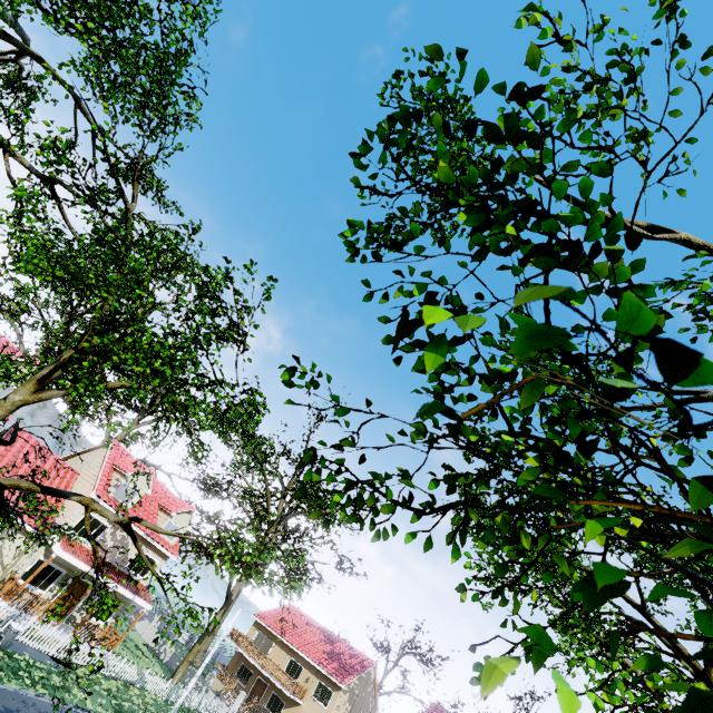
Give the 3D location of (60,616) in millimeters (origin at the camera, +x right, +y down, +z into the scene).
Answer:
(-18098, 15916, 21812)

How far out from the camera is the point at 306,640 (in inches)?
1558

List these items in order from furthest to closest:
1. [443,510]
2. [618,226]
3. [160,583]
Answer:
[160,583] → [443,510] → [618,226]

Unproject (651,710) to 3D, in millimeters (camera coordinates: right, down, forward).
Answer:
(4459, 5352, 5395)

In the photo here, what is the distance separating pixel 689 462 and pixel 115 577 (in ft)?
98.6

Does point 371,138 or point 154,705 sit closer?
point 371,138

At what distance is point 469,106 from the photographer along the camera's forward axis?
1137 cm

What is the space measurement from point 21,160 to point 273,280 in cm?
2050

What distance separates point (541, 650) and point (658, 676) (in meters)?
8.16

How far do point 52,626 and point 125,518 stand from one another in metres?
20.8

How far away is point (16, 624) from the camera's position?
1625 centimetres

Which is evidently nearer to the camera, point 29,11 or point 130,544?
point 29,11

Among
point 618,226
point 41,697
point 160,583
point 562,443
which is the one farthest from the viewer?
point 41,697

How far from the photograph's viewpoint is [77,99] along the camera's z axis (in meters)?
23.0

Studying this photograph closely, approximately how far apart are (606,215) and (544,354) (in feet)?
34.3

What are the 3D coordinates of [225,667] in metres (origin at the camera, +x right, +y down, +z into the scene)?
(-13.65, 32.48, 37.19)

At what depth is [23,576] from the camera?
799 inches

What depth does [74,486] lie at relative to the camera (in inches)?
958

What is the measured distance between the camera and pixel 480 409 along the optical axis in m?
0.78

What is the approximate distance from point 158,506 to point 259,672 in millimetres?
24228

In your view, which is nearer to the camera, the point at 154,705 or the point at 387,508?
the point at 387,508

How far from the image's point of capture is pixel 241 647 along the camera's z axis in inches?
1468

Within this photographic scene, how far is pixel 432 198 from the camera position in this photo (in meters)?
13.6
